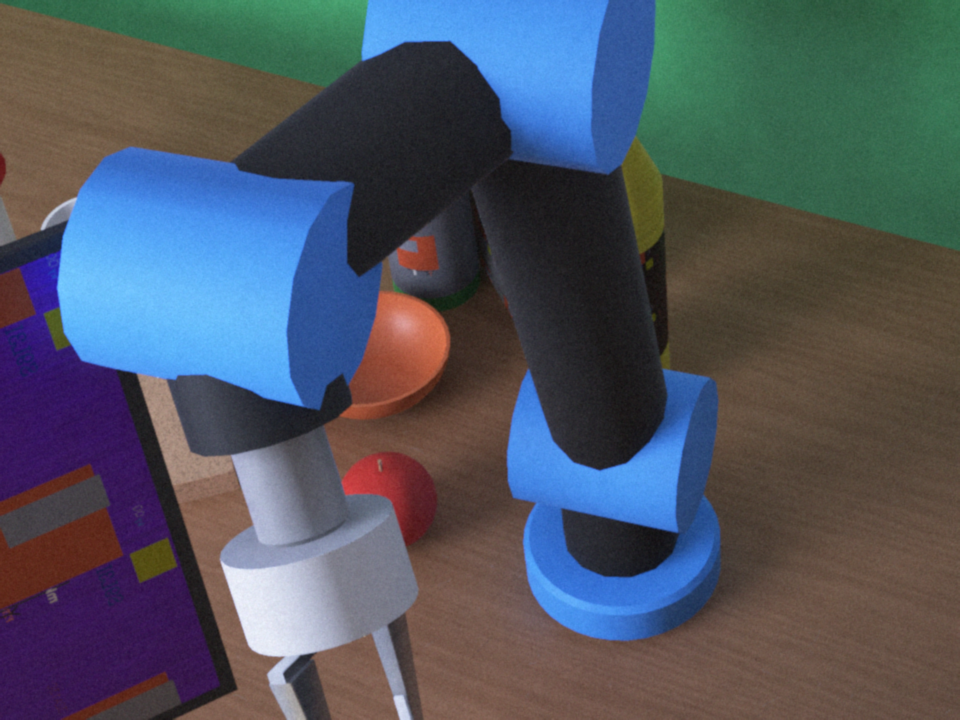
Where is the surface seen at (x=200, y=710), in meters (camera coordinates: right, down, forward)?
(-0.183, 0.230, 1.262)

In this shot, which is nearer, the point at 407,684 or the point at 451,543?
the point at 407,684

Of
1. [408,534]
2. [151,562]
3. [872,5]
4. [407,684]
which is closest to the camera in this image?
[407,684]

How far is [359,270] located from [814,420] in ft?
2.022

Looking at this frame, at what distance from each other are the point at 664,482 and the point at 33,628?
38.5cm

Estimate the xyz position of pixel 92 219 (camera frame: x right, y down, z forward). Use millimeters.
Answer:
(-165, -60, 823)

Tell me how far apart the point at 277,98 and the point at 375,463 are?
0.520 metres

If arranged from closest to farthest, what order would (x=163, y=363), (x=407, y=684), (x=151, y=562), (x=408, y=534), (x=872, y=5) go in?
(x=163, y=363) < (x=407, y=684) < (x=151, y=562) < (x=408, y=534) < (x=872, y=5)

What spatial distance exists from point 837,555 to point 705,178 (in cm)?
59.9

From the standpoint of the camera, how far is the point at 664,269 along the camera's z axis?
135.0 cm

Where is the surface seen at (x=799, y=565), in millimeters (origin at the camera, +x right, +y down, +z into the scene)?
(215, 138, 1298)

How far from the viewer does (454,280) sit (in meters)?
1.490

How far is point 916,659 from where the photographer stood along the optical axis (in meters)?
1.236

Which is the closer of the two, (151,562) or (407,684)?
(407,684)

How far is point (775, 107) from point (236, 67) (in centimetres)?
49.0

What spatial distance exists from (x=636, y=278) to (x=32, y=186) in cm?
79.3

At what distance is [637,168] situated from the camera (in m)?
1.277

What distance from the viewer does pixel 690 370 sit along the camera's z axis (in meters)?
1.436

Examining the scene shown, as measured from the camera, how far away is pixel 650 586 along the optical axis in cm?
125.4

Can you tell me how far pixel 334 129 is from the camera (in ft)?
2.750

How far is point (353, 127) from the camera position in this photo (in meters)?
0.838

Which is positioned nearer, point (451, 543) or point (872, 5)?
point (451, 543)

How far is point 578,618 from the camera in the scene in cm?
126.0
